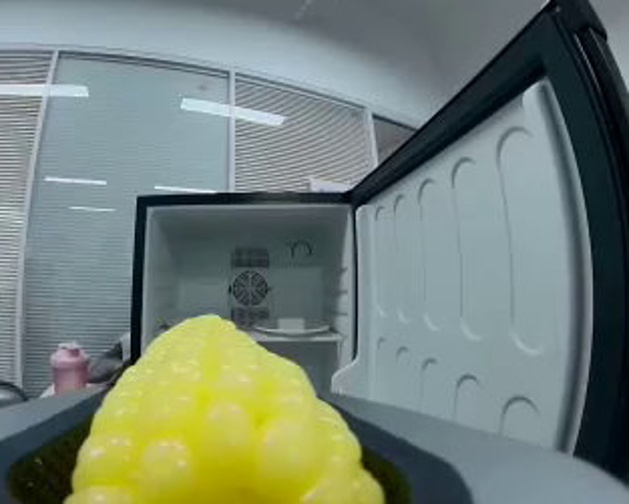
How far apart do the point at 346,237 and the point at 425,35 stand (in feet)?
11.152

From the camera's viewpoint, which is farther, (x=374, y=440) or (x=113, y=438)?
(x=374, y=440)

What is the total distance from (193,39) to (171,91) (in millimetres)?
452

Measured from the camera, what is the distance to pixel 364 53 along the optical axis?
2401mm

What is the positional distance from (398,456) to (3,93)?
211.6cm

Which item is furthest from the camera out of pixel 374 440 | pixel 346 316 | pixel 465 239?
pixel 346 316

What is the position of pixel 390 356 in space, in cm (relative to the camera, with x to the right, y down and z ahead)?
(10.1, 13.1, 39.7)

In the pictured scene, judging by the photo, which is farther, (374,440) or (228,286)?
(228,286)

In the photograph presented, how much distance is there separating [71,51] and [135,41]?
0.407 meters

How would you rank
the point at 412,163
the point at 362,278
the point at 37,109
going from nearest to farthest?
the point at 412,163 → the point at 362,278 → the point at 37,109

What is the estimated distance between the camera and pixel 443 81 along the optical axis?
2.875m

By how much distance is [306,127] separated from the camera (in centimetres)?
202.7

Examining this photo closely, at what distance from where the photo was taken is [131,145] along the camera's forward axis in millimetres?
1376

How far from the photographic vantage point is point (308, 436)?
7.5cm

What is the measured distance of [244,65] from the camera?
179.7 cm

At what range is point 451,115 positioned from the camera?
0.256 meters

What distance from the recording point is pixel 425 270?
1.095 feet

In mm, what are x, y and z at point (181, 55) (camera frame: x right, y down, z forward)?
(-742, -1251, 1563)

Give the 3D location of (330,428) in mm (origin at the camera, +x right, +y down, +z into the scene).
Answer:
(7, 50, 82)

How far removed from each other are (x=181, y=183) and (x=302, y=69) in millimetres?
1271

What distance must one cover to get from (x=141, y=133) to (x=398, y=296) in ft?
5.304

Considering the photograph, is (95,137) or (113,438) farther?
(95,137)

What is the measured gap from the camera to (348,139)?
2.207m
